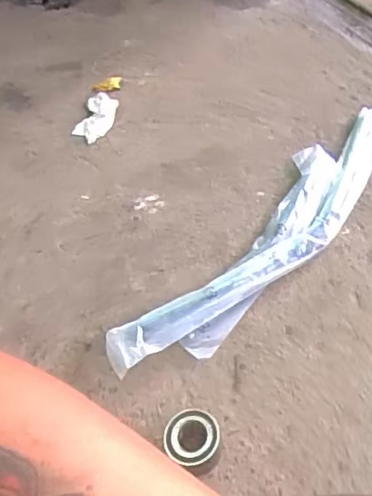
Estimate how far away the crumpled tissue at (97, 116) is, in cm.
86.5
